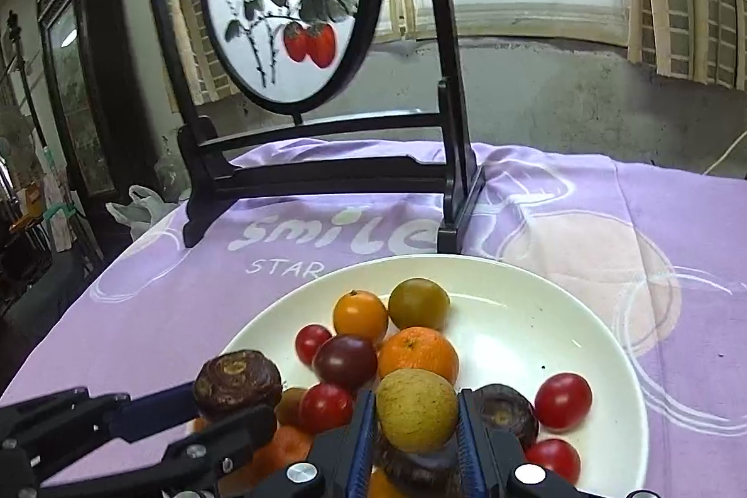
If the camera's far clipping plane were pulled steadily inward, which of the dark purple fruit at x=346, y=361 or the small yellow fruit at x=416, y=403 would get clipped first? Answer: the dark purple fruit
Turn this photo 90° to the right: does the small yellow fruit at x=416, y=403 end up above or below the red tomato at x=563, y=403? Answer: above
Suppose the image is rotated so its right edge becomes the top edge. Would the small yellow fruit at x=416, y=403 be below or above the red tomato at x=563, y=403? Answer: below
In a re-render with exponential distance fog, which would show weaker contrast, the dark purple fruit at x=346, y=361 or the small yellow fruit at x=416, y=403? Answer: the dark purple fruit
